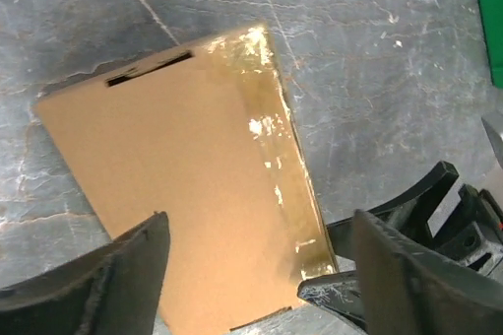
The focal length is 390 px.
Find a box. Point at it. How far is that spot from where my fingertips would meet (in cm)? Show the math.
Where the fingertips would meet: at (258, 224), depth ≈ 14.9 cm
Box: at (190, 192), depth ≈ 23.4 cm
Forward = object depth − fingertip depth = 23.4 − 14.9 = 8.5 cm
Right of the fingertips ≈ -4.3 cm
Down from the fingertips ≈ -0.8 cm
Total distance = √(forward² + right² + down²) = √(8.5² + (-4.3)² + (-0.8)²) = 9.6 cm
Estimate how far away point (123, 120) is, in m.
0.211
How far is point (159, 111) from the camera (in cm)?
21.2
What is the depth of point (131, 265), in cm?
10.7
